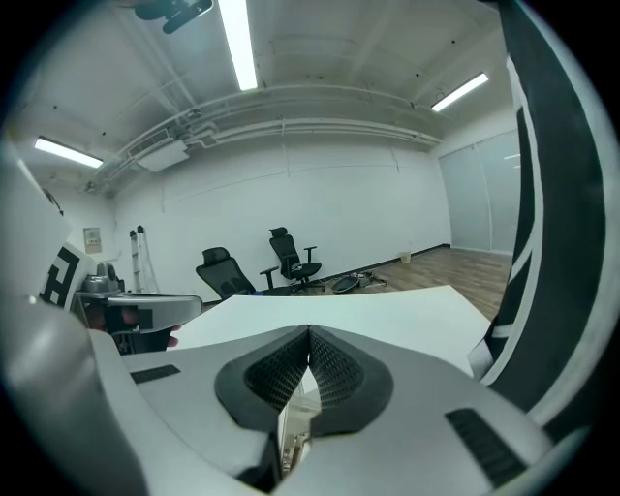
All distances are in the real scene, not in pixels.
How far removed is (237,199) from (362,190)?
2264 mm

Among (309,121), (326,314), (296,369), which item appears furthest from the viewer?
(309,121)

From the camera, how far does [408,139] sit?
90.67 inches

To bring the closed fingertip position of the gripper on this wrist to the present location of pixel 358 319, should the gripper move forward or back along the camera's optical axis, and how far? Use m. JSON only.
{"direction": "forward", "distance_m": 0.258}

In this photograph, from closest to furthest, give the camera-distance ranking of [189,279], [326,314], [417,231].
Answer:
[326,314], [189,279], [417,231]

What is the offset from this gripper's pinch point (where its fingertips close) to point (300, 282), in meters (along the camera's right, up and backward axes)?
(-0.158, -0.457, -2.298)

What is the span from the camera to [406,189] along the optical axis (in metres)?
2.729

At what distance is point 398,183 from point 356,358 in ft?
11.667

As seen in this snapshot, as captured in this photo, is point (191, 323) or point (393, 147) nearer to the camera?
point (191, 323)

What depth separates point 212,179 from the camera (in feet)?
6.877

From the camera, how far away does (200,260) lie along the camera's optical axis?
87.46 inches

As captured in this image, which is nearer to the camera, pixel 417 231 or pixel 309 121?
pixel 309 121

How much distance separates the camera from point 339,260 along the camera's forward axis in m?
2.666

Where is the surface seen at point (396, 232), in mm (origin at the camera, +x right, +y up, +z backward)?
(1811, 420, -2799)

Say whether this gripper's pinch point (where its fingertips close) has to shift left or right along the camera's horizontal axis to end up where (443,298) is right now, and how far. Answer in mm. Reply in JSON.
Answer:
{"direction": "right", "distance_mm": 397}

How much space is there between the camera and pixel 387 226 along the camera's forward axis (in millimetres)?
2745

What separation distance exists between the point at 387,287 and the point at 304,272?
125.5cm

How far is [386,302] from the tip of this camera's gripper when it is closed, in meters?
0.395

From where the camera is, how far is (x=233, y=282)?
146.1 cm

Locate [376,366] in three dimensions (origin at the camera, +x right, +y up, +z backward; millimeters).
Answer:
(38, -66, -67)

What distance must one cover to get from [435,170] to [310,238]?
12.340 feet

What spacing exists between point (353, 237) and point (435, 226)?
7.834ft

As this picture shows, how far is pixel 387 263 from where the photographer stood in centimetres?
285.0

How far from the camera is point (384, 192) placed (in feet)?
8.696

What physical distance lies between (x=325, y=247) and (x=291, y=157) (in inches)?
68.00

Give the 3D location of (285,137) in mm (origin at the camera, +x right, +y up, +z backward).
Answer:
(-459, 2081, -2220)

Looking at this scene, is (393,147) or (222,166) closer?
(222,166)
